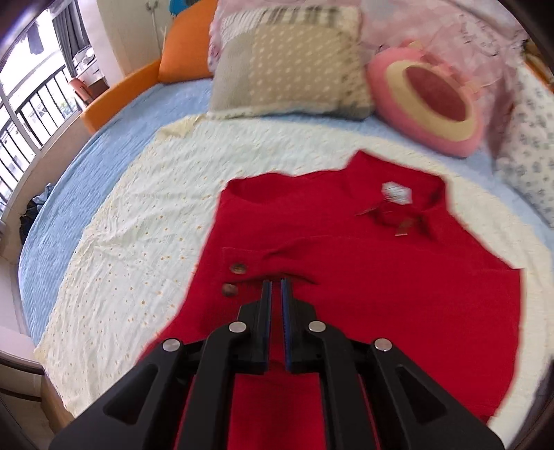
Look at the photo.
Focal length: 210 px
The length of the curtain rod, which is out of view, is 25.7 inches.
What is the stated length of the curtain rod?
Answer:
25.7 inches
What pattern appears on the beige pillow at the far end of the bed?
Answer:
The beige pillow has a pattern of small dots.
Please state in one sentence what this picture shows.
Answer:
The picture shows a red garment lying on a bed with several pillows, with a black gripper at the lower edge of the view.
How far is pixel (405, 155) from where the picture was taken?
Answer:
The camera is 33.5 centimeters from pixel (405, 155).
Could you check if the large red shirt at pixel (381, 295) is closer to the camera than 33 centimeters? Reply YES or NO.
Answer:
YES
What's the depth of the beige dotted pillow at pixel (291, 65) in this frame?
Answer:
34.2 centimeters from the camera.
So how far away from us is pixel (324, 144) in this picture?
Answer:
35.4 centimeters, roughly.
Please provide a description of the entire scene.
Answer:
A red garment is laid out on a cream-coloured cover on a bed, with a light blue layer visible beneath the cover. Several pillows rest at the far end of the bed near an orange edge, and dark railings are visible at the upper left. The black jaws of a gripper extend into the view from the bottom.
